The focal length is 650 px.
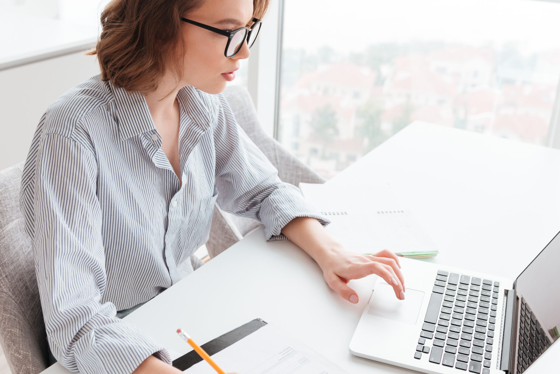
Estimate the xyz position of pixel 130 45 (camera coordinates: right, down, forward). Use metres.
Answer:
(-0.27, -0.25, 1.15)

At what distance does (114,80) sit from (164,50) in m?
0.11

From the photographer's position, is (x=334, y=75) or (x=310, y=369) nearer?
(x=310, y=369)

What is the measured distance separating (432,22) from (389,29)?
0.56 ft

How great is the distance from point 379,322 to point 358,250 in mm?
250

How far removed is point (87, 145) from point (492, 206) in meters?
0.96

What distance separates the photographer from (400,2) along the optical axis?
2584 millimetres

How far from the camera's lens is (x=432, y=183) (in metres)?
1.68

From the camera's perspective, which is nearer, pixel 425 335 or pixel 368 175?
pixel 425 335

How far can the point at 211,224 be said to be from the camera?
5.35ft

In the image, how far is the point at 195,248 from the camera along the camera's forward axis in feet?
4.72

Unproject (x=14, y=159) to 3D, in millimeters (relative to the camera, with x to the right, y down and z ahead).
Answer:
(-957, -100, 2297)

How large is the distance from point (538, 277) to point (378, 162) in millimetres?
687

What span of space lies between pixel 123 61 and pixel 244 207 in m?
0.45

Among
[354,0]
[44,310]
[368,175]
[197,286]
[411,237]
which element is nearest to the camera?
[44,310]

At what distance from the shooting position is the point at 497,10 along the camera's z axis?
241 cm

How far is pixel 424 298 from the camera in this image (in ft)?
3.84

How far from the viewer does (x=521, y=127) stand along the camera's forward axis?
2.47m

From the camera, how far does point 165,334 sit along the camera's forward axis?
1026mm

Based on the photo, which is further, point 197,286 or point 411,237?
point 411,237

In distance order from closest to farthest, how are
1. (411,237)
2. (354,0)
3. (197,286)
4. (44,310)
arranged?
(44,310) → (197,286) → (411,237) → (354,0)

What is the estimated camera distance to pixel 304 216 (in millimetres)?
1347

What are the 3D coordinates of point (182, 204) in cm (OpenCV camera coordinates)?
(-19, 3, 130)
